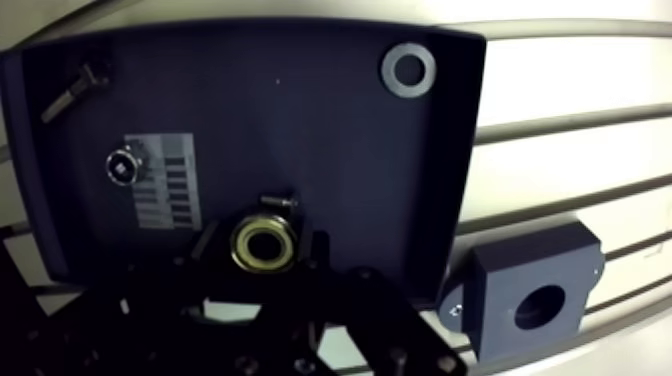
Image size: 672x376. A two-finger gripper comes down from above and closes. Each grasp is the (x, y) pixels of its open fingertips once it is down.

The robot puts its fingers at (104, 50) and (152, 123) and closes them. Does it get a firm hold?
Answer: No

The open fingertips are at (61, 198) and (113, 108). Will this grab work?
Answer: No

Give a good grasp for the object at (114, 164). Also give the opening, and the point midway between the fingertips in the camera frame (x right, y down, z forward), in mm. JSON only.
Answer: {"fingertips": [[106, 129], [158, 197]], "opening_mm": 42, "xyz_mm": [-94, -16, 164]}

